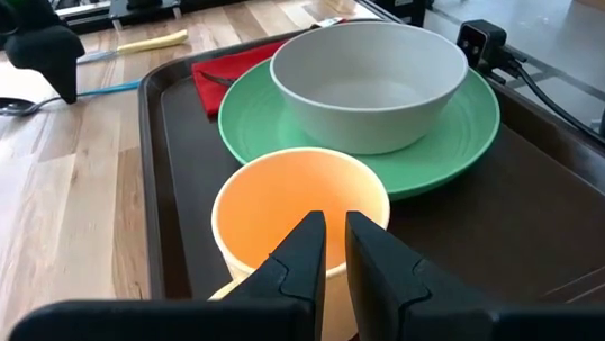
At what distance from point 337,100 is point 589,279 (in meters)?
0.265

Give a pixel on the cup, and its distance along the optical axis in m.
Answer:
(280, 209), 0.224 m

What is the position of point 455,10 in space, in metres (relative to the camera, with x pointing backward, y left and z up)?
(-2.954, -1.264, 1.315)

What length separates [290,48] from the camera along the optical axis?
14.29 inches

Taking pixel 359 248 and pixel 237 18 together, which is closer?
pixel 359 248

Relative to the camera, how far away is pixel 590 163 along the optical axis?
291 millimetres

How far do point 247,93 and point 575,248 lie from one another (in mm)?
311

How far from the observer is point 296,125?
14.75 inches

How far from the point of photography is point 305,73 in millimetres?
384

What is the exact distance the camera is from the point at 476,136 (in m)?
0.312

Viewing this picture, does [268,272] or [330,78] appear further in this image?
[330,78]

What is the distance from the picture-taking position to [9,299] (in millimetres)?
264

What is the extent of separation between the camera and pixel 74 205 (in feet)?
1.086

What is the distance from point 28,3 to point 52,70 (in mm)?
71

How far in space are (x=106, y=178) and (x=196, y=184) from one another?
0.096m

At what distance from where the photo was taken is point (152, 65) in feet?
1.756

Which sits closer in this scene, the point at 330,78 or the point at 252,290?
the point at 252,290

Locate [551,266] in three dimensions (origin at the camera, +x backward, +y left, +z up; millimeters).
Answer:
(-241, -167, -64)
